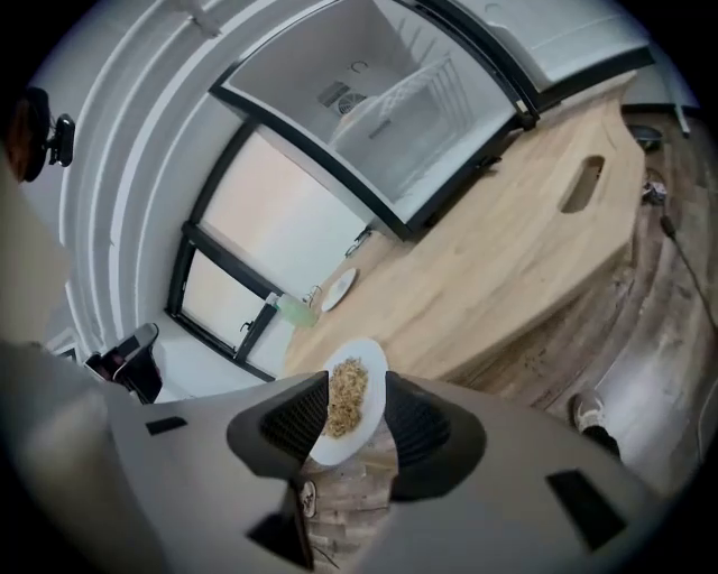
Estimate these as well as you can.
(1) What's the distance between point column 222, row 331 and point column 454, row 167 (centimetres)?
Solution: about 180.9 cm
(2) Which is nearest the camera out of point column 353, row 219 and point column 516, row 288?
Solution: point column 516, row 288
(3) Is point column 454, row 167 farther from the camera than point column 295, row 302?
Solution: no
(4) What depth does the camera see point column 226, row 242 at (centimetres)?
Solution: about 99.4 cm
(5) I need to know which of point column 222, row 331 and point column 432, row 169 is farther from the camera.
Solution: point column 222, row 331
